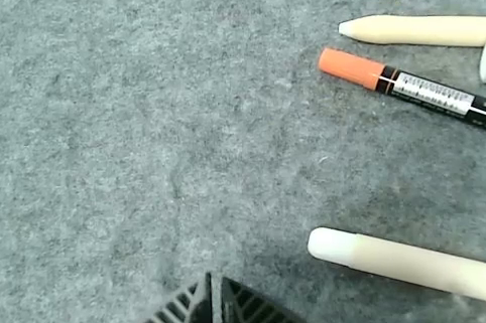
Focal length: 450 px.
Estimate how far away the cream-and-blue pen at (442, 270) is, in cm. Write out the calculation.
Actual size ~ 1.2 cm
Opposite edges: (438, 289), (446, 254)
Size in the image = sqrt((446 - 438)**2 + (289 - 254)**2) = 36 px
Depth = focal length * actual size / size in the image = 450 * 1.2 / 36 = 15.0 cm
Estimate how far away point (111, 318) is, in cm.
16.7
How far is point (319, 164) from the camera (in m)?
0.18
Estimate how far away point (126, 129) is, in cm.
19.3
